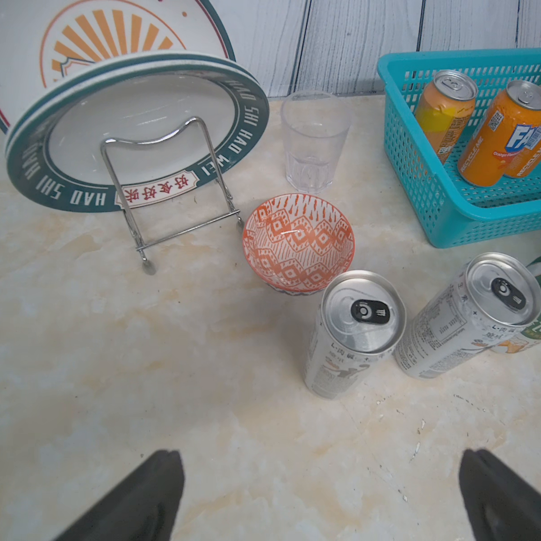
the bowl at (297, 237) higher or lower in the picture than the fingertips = higher
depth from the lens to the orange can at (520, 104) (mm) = 348
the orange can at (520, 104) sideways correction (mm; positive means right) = 238
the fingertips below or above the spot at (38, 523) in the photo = above
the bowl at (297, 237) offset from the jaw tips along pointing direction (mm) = 281
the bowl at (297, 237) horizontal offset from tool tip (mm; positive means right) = -17
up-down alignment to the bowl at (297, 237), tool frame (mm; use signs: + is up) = -26
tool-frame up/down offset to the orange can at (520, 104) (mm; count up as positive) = 106
